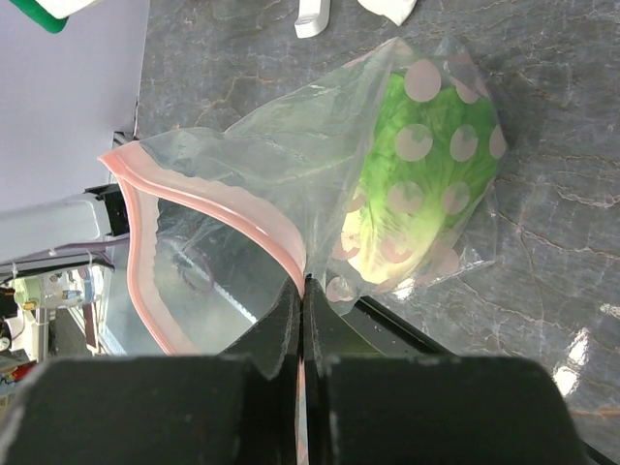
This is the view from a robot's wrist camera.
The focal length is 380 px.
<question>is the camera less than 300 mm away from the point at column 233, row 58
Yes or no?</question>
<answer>no</answer>
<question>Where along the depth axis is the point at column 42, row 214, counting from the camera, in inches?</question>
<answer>approx. 18.1 in</answer>
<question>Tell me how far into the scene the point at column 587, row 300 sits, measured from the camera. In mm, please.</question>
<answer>approx. 297 mm</answer>
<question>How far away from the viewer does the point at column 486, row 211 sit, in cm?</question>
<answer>approx. 33.8 cm</answer>
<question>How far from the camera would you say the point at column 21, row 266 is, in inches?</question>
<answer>approx. 30.1 in</answer>
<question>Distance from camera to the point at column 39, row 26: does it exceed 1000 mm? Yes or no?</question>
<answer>no</answer>
